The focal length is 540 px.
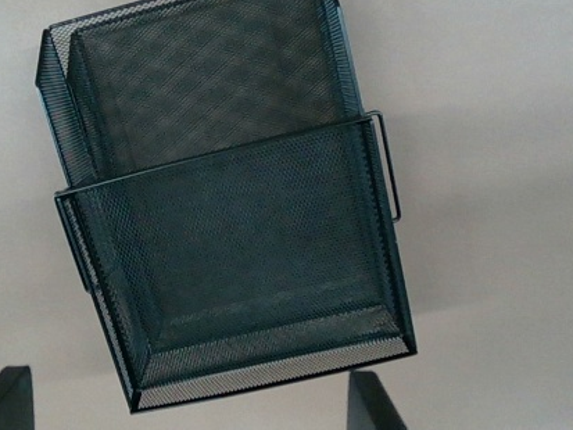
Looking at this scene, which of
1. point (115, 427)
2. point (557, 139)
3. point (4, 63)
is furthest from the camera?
point (115, 427)

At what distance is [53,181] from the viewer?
1.787 ft

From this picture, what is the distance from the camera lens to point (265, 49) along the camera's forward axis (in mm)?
525

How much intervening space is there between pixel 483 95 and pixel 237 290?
324 mm

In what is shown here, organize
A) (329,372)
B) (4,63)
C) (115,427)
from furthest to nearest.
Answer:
(115,427)
(4,63)
(329,372)

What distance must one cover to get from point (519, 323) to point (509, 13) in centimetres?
33.1

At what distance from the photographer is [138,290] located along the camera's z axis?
1.772 ft

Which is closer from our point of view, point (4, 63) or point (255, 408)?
point (4, 63)

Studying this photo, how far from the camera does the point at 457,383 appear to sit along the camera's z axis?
63.9 cm

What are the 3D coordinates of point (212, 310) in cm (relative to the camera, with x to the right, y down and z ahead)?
(-8.2, 10.4, 59.2)

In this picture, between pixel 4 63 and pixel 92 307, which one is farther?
pixel 92 307

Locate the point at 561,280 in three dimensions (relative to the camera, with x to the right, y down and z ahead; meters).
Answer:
(0.294, 0.070, 0.614)

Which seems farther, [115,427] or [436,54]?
[115,427]

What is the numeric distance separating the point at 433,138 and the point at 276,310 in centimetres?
24.3

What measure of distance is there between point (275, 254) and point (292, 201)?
0.198ft

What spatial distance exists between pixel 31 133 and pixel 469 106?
45.0 centimetres

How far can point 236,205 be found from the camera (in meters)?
0.563

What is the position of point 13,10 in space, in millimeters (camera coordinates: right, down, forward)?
(-272, -204, 499)

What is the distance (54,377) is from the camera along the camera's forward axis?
0.603m

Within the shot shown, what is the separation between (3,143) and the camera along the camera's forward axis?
20.90 inches

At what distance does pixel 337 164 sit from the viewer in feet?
1.831

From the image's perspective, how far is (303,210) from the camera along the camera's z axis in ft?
1.863

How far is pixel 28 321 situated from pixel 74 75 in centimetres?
28.6
